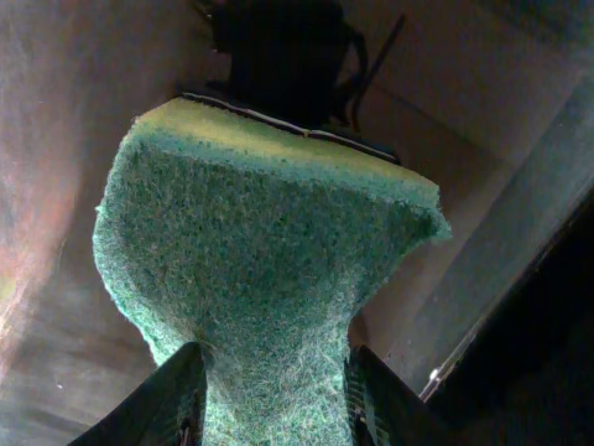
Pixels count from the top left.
Determine the lateral and vertical displacement of the end effector required to align it with the green sponge at x=262, y=223 in the gripper's frame. Answer in cm. Tell me briefly. Answer: 0.1 cm left and 3.8 cm up, roughly.
What distance is the green sponge at x=262, y=223 from the camera at (cm)? Tell me briefly. Answer: About 7.8 cm from the camera.
